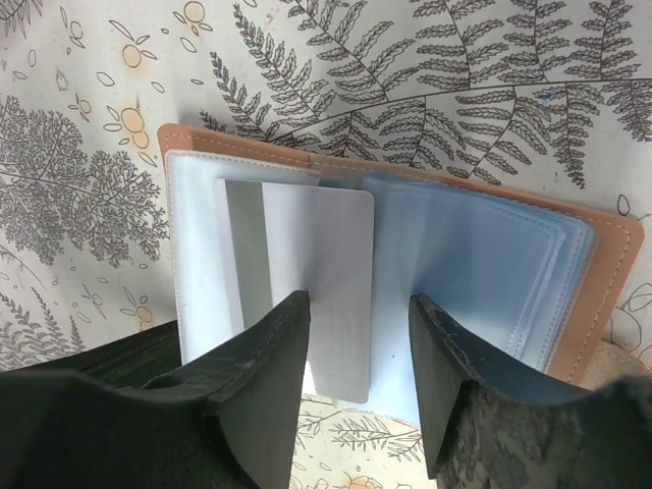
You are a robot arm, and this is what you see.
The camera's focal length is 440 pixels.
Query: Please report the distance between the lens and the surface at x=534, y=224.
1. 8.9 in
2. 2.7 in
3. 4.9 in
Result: 3. 4.9 in
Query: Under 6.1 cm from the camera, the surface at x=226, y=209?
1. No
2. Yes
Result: 1. No
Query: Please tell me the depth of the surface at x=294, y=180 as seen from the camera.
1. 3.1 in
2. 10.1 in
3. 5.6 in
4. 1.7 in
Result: 3. 5.6 in
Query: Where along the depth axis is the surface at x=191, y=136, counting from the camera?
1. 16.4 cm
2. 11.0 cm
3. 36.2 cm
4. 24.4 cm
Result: 1. 16.4 cm
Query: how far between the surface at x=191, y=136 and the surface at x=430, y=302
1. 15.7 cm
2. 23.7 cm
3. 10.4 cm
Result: 3. 10.4 cm
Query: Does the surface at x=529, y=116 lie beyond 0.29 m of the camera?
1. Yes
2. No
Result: 2. No
